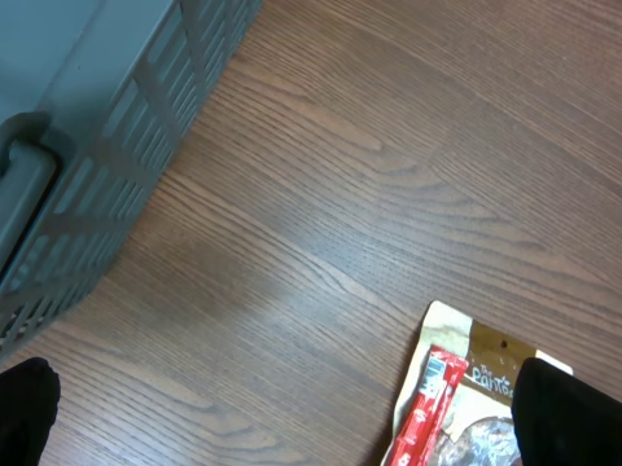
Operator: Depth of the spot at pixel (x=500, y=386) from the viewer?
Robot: 15.3 inches.
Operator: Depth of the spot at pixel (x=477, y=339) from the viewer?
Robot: 15.7 inches.
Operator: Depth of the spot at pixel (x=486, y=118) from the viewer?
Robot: 16.6 inches.
